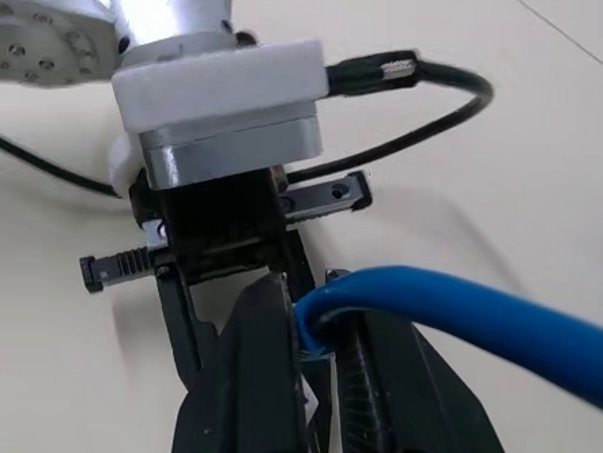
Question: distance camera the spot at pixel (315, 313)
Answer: 8.2cm

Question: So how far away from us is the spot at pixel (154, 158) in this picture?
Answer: 12.5cm

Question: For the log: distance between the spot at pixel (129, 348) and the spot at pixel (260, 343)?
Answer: 14.9cm

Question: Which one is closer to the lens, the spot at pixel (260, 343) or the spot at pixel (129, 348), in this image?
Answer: the spot at pixel (260, 343)

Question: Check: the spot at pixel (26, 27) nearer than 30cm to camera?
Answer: yep

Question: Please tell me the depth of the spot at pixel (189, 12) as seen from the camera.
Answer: 17.7cm

